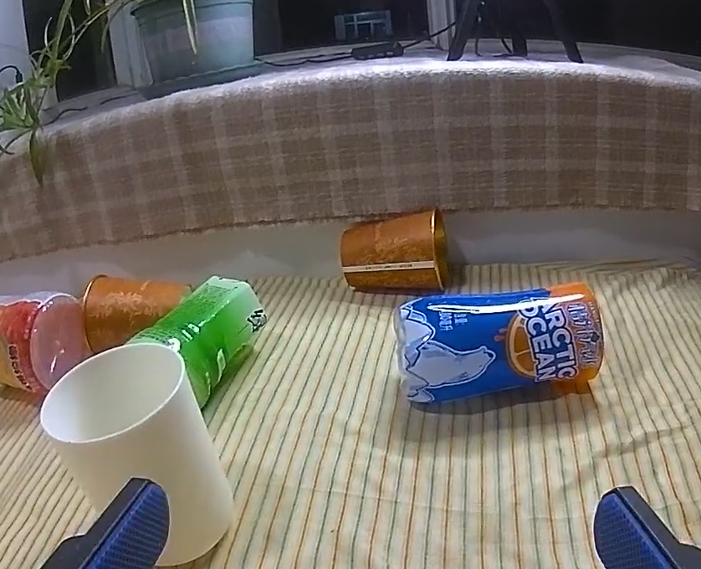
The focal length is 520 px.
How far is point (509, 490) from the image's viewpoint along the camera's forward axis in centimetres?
25.0

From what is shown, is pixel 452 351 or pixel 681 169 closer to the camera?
pixel 452 351

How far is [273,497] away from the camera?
0.878 feet

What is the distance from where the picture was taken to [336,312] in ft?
1.452

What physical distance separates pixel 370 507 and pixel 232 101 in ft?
1.167

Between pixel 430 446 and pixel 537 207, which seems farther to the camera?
pixel 537 207

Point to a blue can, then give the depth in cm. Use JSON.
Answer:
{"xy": [498, 349], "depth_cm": 29.2}

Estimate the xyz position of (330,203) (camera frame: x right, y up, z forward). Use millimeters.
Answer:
(-18, 74, 468)

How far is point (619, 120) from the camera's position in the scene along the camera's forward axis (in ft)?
1.315

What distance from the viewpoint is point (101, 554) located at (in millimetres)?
74

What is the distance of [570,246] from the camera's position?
1.534 ft

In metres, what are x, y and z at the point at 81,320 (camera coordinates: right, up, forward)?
(-0.227, -0.026, 0.392)

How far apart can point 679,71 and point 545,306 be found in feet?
1.163

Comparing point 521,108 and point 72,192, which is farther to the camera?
point 72,192

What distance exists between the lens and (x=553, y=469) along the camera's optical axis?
25.9cm

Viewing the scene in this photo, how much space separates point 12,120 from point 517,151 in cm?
48.8

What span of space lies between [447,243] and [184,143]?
0.266m

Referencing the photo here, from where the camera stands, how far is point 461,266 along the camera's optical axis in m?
0.484
